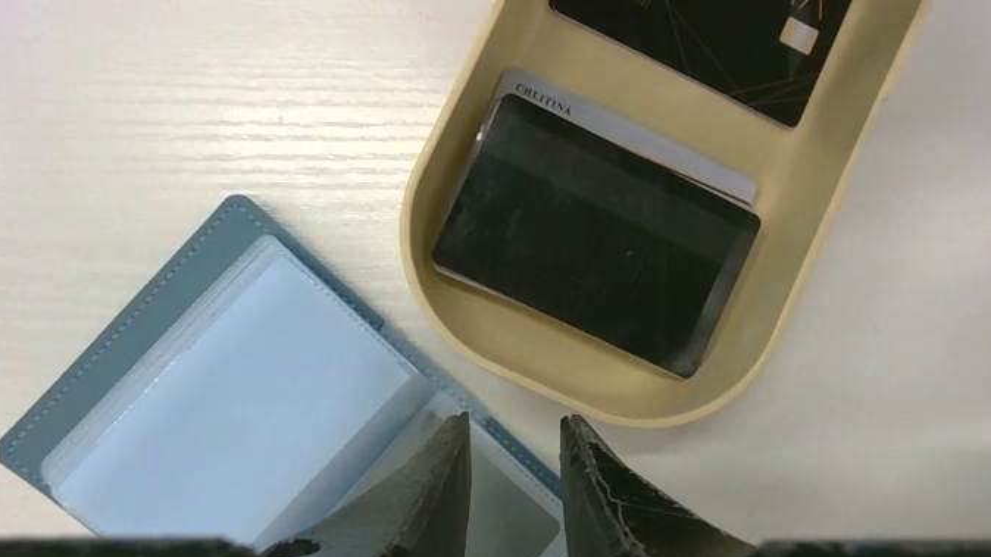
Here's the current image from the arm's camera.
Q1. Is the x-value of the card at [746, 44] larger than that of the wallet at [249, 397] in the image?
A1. yes

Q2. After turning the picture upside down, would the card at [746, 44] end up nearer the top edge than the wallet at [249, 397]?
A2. no

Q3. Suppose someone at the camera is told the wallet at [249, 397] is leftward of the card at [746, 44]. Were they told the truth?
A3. yes

